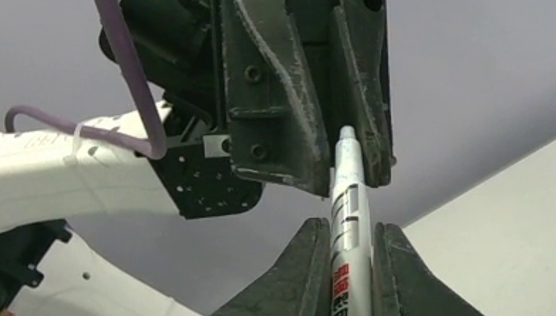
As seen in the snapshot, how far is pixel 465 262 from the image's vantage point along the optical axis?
0.71m

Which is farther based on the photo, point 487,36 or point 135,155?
point 487,36

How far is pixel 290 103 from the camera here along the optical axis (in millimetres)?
194

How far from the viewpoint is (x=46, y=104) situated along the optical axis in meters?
0.74

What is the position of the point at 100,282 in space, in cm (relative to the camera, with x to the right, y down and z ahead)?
(-14.6, 10.4, 54.1)

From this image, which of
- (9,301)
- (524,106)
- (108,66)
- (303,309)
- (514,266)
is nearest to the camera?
(303,309)

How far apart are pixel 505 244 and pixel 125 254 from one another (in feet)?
1.63

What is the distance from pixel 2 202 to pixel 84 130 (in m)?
0.09

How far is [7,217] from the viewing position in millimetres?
469

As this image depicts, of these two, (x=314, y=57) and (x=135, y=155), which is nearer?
(x=314, y=57)

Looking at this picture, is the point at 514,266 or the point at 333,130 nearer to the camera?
the point at 333,130

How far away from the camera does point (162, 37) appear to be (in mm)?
320

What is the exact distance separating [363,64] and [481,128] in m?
0.67

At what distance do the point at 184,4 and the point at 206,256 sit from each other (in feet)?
1.99

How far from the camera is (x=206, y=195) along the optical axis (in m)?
0.39

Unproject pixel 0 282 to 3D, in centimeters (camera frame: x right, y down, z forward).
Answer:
(-20.8, 9.5, 50.0)

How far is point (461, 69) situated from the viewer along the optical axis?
776 mm

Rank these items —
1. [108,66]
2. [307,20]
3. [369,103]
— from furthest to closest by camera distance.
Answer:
1. [108,66]
2. [307,20]
3. [369,103]

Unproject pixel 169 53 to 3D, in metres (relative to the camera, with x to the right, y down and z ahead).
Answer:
(-0.054, -0.053, 0.326)

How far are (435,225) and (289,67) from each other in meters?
0.64

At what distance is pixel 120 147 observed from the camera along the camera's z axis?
401mm

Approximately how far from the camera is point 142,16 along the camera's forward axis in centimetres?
31.5

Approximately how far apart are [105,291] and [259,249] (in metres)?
0.36
